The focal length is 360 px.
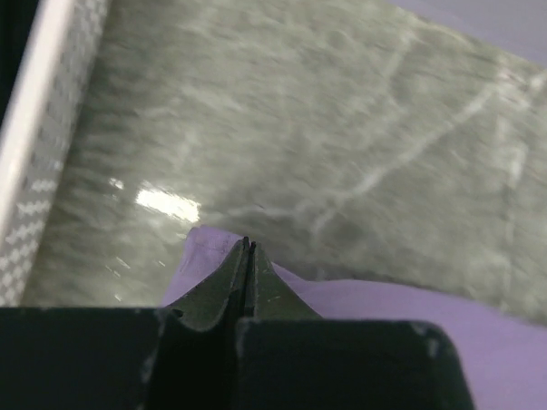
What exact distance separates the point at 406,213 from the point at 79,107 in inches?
8.24

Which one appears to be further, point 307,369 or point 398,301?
point 398,301

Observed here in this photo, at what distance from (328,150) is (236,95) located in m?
0.07

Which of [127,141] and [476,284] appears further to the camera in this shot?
[476,284]

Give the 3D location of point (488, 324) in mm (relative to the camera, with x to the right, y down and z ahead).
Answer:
(141, 78, 233)

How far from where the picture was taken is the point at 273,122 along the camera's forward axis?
0.730ft

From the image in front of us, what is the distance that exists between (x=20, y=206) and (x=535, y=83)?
12.43 inches

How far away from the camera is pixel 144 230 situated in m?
0.21

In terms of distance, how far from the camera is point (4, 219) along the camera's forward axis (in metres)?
0.12

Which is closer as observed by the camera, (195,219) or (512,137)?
(195,219)

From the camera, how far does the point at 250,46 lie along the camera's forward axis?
0.22 m

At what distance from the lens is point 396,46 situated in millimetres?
236

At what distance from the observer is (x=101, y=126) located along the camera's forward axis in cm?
20.7

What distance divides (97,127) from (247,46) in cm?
10.4

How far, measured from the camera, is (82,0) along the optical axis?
0.14 metres

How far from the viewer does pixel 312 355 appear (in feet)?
0.10

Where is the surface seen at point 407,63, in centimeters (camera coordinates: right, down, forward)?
(8.9, -9.4, 23.7)

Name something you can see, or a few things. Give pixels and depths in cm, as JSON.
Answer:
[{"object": "white basket", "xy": [26, 160], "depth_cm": 12.3}]
